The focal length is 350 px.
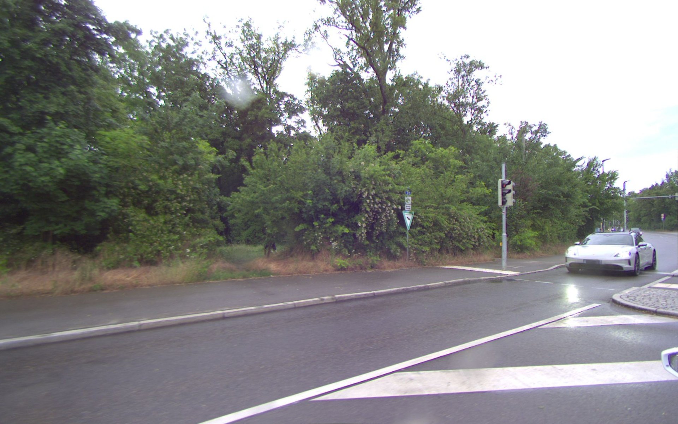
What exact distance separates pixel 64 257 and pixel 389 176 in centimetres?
982

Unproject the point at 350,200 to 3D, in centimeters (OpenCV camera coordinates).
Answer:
(35, -51, 1298)

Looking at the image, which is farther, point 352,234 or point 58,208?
point 352,234

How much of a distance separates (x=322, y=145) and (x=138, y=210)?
20.4ft

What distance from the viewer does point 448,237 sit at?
15579 mm

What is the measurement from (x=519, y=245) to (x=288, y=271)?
13507 millimetres

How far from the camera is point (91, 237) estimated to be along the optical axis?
1077cm

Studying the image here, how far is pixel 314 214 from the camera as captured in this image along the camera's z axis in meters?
12.6

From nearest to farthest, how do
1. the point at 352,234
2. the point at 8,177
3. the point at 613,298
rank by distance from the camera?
the point at 613,298 < the point at 8,177 < the point at 352,234

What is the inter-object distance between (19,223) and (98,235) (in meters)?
1.86

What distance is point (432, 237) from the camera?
574 inches

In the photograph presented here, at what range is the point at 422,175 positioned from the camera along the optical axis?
52.0 feet

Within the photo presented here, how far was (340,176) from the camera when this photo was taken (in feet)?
42.4

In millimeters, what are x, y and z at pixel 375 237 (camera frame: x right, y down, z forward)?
(1318, 845, 13531)

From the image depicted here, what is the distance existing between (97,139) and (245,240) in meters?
18.2

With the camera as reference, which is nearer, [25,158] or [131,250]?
[25,158]

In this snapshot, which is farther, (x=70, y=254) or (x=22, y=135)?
(x=70, y=254)

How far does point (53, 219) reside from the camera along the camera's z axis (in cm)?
935

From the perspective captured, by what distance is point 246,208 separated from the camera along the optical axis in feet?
38.3

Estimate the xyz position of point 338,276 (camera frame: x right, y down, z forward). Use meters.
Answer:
(-0.12, 2.09, 12.28)

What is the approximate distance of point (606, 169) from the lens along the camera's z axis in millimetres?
33270

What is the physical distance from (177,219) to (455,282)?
28.2 feet

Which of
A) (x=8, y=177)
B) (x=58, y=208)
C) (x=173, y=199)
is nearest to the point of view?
(x=8, y=177)
